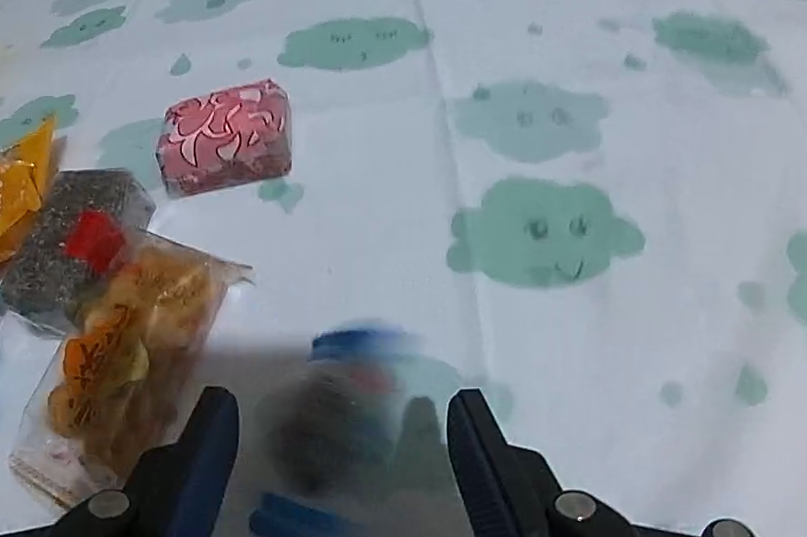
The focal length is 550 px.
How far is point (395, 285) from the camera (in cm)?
17.1
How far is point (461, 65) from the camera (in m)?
0.22
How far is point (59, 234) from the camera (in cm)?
17.1
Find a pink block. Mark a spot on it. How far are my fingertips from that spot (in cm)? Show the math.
Where the fingertips would meet: pixel (344, 405), depth ≈ 12.9 cm
Pink block: pixel (219, 139), depth ≈ 18.8 cm
Ahead = object depth − fingertip depth = 18.8 − 12.9 = 5.9 cm
Right of the fingertips ≈ -4.4 cm
Down from the fingertips ≈ -7.8 cm
Distance = √(ahead² + right² + down²) = √(5.9² + (-4.4)² + (-7.8)²) = 10.7 cm
